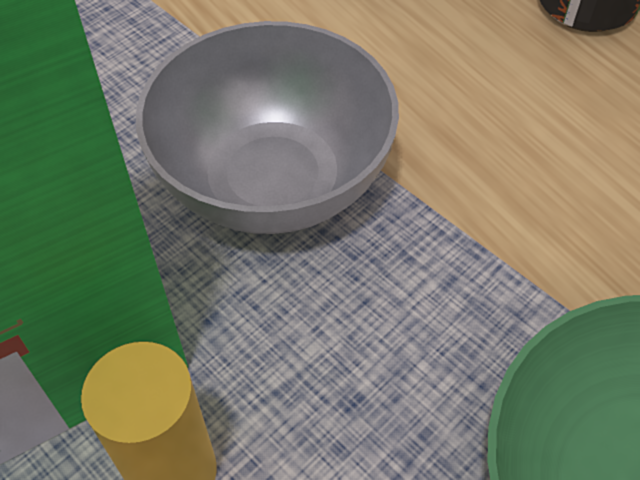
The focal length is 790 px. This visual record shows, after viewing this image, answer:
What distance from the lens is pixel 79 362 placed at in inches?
11.52

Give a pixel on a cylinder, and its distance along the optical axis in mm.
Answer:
(148, 414), 248 mm

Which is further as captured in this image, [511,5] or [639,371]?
[511,5]

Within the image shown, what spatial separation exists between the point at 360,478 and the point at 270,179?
0.507ft

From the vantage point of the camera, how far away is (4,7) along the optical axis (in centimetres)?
17.5

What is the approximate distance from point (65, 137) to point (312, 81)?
0.215 metres

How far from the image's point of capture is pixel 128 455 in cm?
25.2

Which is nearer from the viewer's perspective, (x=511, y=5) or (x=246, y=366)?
(x=246, y=366)

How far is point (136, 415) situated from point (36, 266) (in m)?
0.055

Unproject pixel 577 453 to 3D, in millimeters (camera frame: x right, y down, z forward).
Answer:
(102, 85, 314)

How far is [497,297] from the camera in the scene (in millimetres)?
360

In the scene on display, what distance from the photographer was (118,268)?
0.867 ft

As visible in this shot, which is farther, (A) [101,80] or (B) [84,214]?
(A) [101,80]

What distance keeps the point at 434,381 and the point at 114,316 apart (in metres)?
0.137

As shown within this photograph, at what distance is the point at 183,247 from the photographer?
377mm

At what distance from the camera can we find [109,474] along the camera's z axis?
31.4cm

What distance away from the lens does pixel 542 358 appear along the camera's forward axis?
31.5cm

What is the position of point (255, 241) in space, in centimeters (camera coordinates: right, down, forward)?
(-3.1, 0.1, 37.9)
